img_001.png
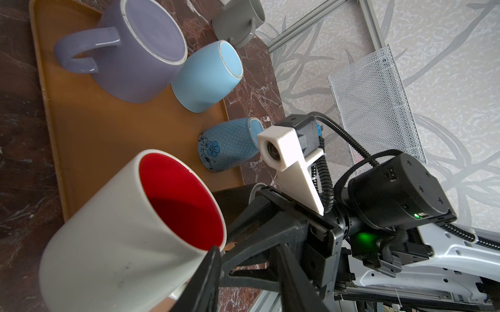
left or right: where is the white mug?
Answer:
Left
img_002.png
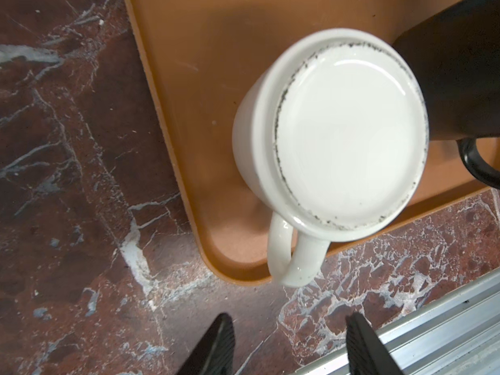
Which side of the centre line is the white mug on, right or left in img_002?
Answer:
Right
